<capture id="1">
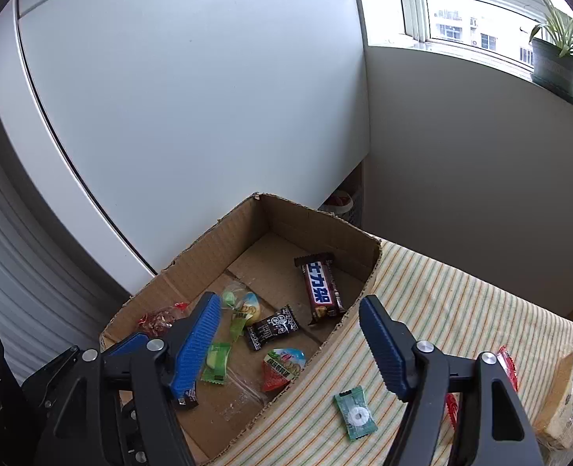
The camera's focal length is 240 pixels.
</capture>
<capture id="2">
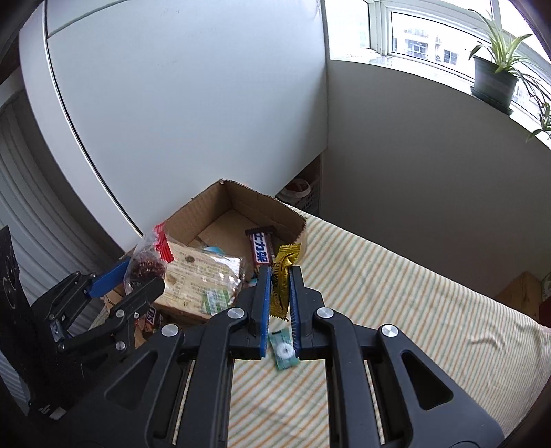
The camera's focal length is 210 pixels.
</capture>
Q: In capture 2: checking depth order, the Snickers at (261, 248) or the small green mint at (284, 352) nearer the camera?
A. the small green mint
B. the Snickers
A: A
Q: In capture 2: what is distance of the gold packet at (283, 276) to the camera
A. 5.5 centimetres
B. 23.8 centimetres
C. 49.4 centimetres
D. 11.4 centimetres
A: D
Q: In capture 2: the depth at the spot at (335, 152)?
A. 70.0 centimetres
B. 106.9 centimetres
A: A
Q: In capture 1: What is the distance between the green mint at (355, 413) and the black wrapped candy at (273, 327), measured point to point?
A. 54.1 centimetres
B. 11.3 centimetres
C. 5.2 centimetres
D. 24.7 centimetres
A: B
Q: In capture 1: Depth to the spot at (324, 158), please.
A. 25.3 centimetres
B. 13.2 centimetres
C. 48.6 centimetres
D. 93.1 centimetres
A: C
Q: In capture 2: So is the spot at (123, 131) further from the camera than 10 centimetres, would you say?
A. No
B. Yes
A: B
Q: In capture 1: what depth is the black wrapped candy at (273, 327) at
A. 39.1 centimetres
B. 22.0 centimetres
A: B
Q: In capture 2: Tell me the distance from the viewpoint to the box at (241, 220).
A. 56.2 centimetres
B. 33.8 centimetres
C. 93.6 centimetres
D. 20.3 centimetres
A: B
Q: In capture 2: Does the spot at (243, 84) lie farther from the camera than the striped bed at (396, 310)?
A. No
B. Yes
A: B
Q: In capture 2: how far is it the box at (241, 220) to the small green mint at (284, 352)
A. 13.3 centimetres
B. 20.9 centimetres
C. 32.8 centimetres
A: B
